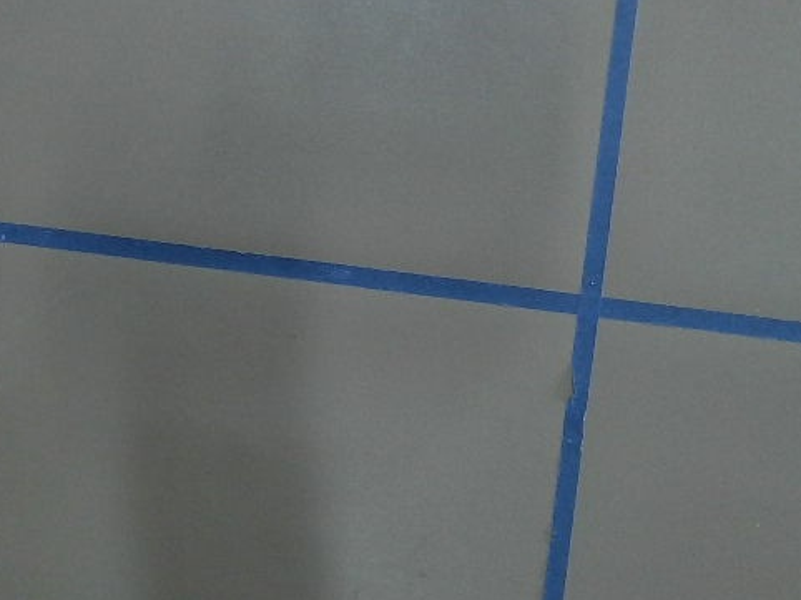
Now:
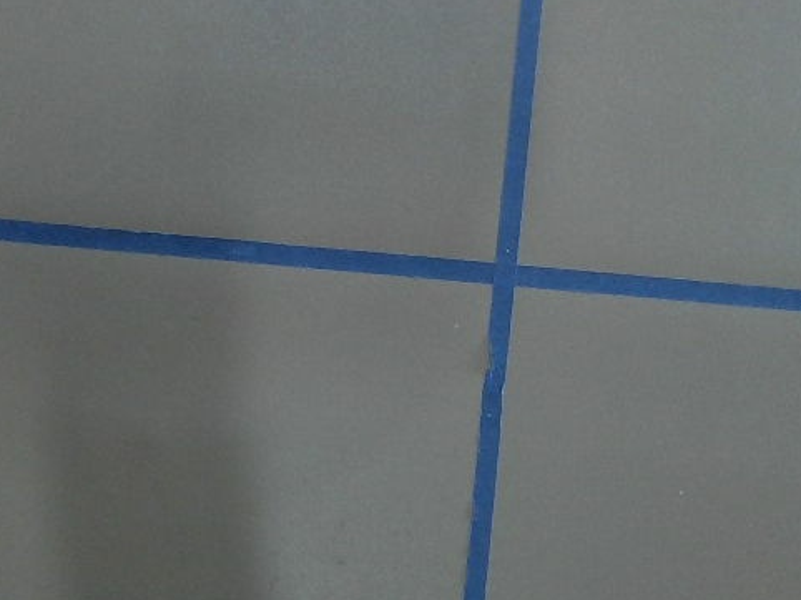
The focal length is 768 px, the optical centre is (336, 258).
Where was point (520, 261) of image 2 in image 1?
[605, 294]
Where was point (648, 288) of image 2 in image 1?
[729, 324]
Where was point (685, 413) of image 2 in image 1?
[762, 447]
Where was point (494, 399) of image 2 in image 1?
[575, 425]
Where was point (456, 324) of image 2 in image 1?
[540, 352]
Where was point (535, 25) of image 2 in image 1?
[624, 70]
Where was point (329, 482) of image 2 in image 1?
[413, 498]
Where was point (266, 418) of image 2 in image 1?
[356, 433]
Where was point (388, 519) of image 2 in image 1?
[468, 536]
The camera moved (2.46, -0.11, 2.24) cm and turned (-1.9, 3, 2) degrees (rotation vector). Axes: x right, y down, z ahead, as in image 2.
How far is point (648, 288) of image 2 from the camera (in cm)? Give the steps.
Match in image 1: (729, 324)
Lens distortion: small
Without the rotation = (729, 324) rotated by (1.9, -3, -2) degrees = (680, 284)
Disparity in x = 680 − 648 = 32 px
Pixels from centre = 680 − 336 = 344 px
Depth = (focal length × move right − pixels from centre × move ahead) ÷ disparity = (768 × 2.46 − 344 × 2.24) ÷ 32 = (1889.28 − 770.56) ÷ 32 = 1118.72 ÷ 32 = 35.0 cm
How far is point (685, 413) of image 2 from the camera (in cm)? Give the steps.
Match in image 1: (762, 447)
Lens distortion: small
Without the rotation = (762, 447) rotated by (1.9, -3, -2) degrees = (714, 402)
Disparity in x = 714 − 685 = 29 px
Pixels from centre = 714 − 336 = 378 px
Depth = (focal length × move right − pixels from centre × move ahead) ÷ disparity = (768 × 2.46 − 378 × 2.24) ÷ 29 = (1889.28 − 846.72) ÷ 29 = 1042.56 ÷ 29 = 36.0 cm
